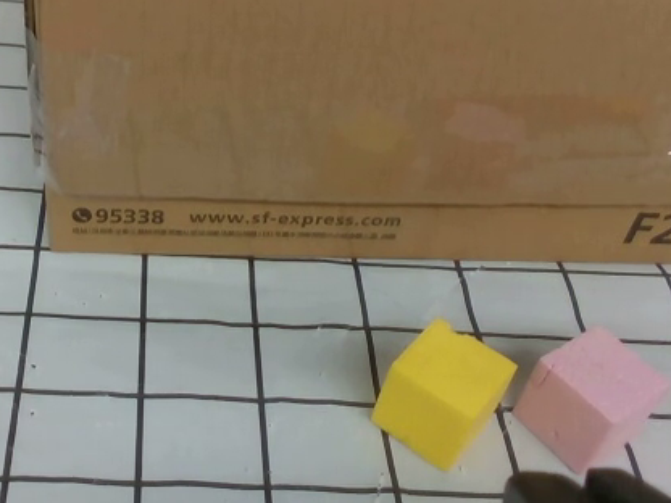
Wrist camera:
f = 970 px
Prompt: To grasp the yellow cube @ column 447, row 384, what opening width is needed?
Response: 3.9 cm.

